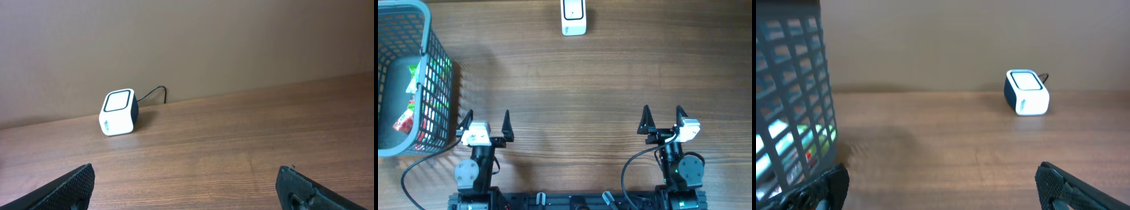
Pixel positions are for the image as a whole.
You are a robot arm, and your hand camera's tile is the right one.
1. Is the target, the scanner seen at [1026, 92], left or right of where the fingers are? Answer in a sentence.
With the gripper as reference, the scanner seen at [1026, 92] sits to the right.
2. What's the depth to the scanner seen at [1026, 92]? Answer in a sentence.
The distance from the camera to the scanner seen at [1026, 92] is 48.4 centimetres.
